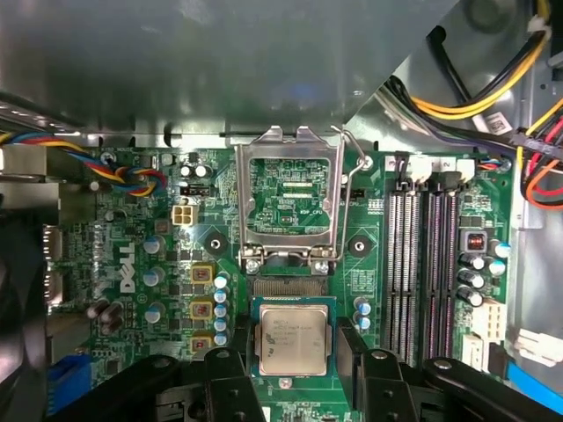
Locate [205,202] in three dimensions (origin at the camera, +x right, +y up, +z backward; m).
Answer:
(-0.039, 0.008, -0.181)

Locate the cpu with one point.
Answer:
(294, 338)

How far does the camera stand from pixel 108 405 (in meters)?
0.081

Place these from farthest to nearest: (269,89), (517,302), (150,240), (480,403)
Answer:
(517,302) > (150,240) > (269,89) > (480,403)

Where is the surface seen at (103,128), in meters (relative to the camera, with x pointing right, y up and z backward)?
(-0.089, 0.045, -0.175)

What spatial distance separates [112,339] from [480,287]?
0.633 ft

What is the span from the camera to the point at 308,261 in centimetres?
18.0

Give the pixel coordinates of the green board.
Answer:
(133, 255)

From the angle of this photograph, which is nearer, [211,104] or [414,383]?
[414,383]

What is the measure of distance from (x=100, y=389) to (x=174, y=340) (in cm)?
9.9

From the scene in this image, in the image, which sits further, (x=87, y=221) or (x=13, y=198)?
(x=87, y=221)

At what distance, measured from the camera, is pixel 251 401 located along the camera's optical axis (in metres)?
0.081

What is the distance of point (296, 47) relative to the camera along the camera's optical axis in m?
0.079

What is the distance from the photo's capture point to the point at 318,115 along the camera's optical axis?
0.465 feet

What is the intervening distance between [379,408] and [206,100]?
0.108m

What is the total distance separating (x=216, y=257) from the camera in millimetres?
182

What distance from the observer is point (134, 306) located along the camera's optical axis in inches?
7.22

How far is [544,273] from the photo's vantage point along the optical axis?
0.201 metres

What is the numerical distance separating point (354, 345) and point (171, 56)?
0.357 ft
